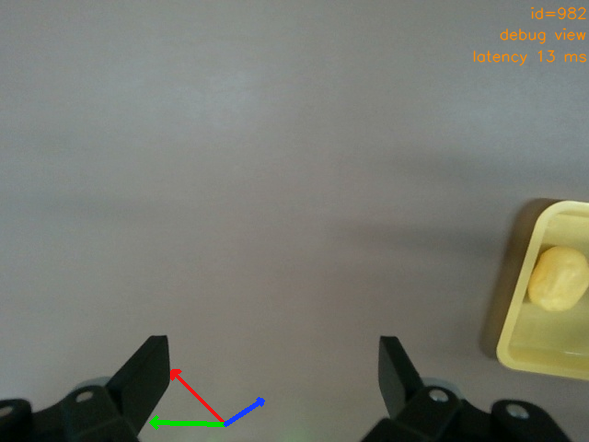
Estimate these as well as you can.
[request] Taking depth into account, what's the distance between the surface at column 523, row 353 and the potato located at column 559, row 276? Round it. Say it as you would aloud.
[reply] fifteen centimetres
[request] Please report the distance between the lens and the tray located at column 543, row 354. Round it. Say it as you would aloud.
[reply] fifty-four centimetres
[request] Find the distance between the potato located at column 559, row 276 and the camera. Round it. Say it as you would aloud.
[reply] forty-seven centimetres
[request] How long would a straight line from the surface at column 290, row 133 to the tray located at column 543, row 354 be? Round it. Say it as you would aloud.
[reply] fifty-one centimetres
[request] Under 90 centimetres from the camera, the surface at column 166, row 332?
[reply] yes
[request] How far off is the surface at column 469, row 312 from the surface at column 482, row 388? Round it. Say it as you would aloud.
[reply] fourteen centimetres
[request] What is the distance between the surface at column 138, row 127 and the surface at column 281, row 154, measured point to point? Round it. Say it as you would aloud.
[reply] twenty-one centimetres
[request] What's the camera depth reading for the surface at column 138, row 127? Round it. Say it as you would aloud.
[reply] fifty-one centimetres
